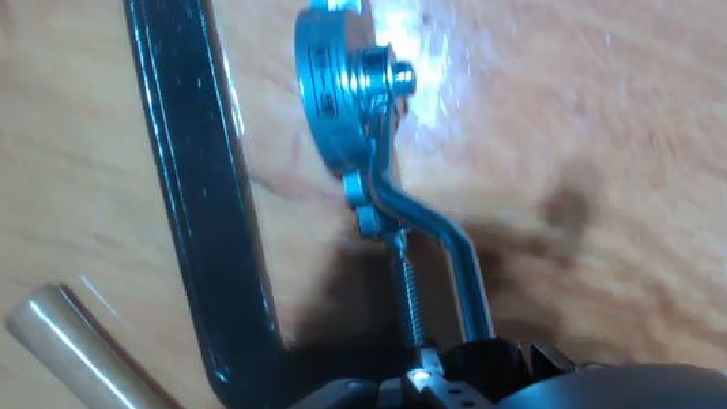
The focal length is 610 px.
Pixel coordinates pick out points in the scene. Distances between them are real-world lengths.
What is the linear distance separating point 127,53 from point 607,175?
0.920 feet

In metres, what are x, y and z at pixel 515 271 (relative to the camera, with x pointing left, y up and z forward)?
(-0.090, -0.040, 0.360)

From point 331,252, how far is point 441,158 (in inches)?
3.32

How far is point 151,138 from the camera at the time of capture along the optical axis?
34.5 centimetres

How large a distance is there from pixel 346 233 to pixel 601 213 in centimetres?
14.9

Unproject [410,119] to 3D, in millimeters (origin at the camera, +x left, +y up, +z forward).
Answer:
(-27, 49, 351)

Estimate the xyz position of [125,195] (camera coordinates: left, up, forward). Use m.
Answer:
(0.136, 0.005, 0.357)

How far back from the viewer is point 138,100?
0.351 metres

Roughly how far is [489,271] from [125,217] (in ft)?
0.699

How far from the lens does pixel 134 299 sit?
0.363 metres

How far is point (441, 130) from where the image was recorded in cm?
35.2

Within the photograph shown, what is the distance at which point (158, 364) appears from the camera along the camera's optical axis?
36.8cm

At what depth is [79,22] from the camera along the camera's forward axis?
0.347 metres

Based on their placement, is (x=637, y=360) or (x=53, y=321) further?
(x=637, y=360)

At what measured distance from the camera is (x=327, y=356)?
14.45 inches

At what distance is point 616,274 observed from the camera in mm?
360

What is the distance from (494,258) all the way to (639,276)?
0.283 ft

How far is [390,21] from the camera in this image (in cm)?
34.6

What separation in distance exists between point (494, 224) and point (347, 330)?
0.352ft
